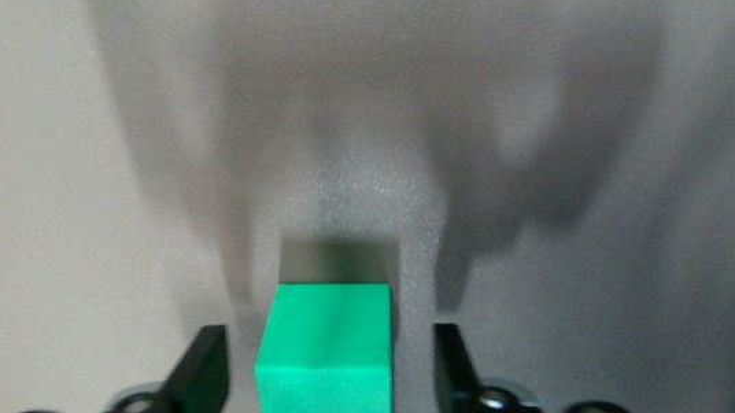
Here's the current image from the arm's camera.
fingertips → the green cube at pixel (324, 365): 0.03 m.
